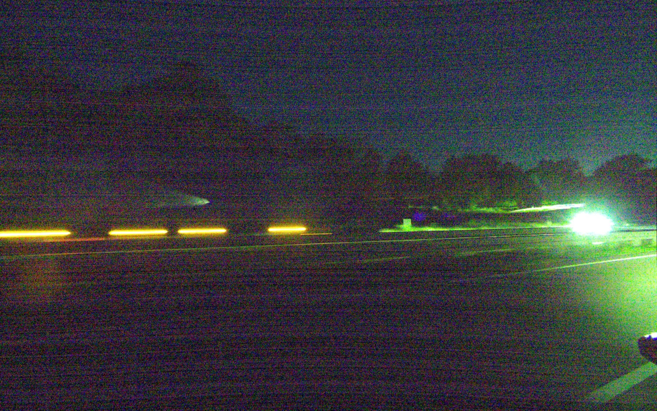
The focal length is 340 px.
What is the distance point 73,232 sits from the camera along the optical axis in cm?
1251

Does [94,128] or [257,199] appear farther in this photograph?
[94,128]

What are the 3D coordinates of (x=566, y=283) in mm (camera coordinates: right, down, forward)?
(4984, 1520, 7118)

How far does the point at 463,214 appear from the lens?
63756 millimetres

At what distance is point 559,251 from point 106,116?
112 ft

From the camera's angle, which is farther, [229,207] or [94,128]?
[94,128]

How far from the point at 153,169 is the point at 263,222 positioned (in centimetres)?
455

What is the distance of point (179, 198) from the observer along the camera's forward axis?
12.7 metres

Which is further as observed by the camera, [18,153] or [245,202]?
[245,202]

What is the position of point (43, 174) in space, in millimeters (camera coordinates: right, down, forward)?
(-9104, -1017, 10655)

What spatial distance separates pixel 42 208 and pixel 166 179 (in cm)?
369

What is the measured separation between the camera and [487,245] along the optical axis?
910 centimetres

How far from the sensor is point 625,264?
9599mm

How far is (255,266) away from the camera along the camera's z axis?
585 centimetres

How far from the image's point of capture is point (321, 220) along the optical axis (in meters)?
15.6

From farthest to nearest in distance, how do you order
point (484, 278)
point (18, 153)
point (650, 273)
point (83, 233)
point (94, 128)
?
1. point (94, 128)
2. point (83, 233)
3. point (18, 153)
4. point (650, 273)
5. point (484, 278)

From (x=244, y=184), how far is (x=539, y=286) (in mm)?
10816

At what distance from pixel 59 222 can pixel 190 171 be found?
432 centimetres

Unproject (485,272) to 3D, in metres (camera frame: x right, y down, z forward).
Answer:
(3.67, 1.46, 7.99)

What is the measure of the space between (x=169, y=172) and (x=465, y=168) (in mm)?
66632

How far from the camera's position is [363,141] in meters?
42.3

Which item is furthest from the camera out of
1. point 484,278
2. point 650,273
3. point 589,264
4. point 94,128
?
point 94,128

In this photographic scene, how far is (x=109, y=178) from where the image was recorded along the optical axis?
1154 centimetres
